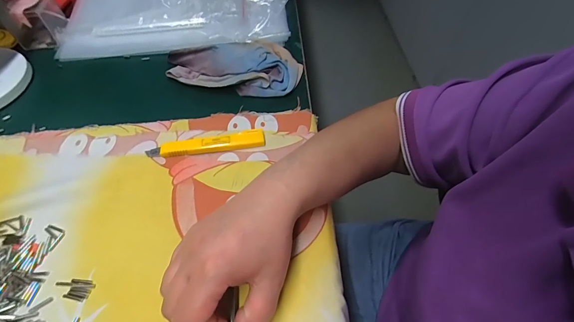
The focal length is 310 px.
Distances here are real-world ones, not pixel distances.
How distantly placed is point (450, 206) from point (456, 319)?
91 millimetres

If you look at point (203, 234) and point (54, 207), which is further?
point (54, 207)

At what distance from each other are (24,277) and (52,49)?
348mm

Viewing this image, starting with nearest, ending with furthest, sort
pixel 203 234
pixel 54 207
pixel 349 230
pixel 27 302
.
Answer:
pixel 203 234
pixel 27 302
pixel 54 207
pixel 349 230

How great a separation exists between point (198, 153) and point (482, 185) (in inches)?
10.66

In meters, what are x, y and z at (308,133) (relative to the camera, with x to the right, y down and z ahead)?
(0.025, -0.032, 0.362)

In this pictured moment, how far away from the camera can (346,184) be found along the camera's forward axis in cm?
29.5

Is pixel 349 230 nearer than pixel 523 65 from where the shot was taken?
No

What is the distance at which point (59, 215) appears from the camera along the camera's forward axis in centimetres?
29.5

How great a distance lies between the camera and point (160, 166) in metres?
0.330

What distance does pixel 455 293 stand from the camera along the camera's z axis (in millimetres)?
253

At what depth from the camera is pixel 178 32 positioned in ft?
1.558

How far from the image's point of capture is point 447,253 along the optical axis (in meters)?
0.264

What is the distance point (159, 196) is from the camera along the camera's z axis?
0.308m

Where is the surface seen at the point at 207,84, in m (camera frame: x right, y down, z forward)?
(-0.103, -0.099, 0.401)

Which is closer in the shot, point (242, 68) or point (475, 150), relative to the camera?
point (475, 150)

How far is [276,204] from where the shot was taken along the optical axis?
9.32 inches

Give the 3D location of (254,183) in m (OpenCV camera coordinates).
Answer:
(-0.027, 0.019, 0.258)

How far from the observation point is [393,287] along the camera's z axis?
0.448 meters

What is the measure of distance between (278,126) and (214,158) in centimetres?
8.4

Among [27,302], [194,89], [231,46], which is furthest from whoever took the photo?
[231,46]

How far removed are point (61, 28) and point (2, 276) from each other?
1.292 ft

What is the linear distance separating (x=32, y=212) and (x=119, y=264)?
0.112 m
